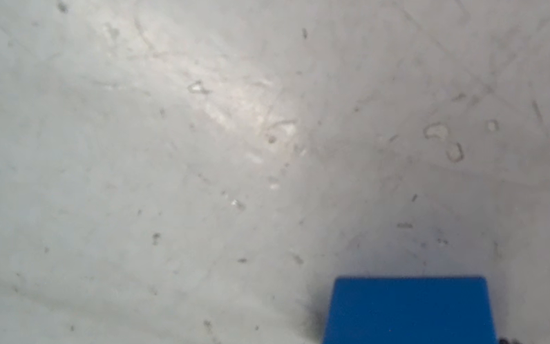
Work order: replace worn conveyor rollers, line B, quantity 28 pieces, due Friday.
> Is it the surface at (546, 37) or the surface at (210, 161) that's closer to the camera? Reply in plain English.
I'd say the surface at (546, 37).
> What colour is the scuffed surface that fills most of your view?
Light grey
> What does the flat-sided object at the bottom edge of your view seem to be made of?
Plastic, by the look of it
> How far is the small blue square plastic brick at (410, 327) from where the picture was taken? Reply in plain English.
Roughly 84 mm from the viewpoint.
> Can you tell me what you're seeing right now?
I see a scratched, marked grey surface with a patch of glare, and a plain blue block-like object partly in view at the bottom.
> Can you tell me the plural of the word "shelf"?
Shelves
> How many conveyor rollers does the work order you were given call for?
The work order calls for 28 rollers.
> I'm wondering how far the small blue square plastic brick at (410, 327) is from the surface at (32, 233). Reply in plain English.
Best guess: 78 mm.
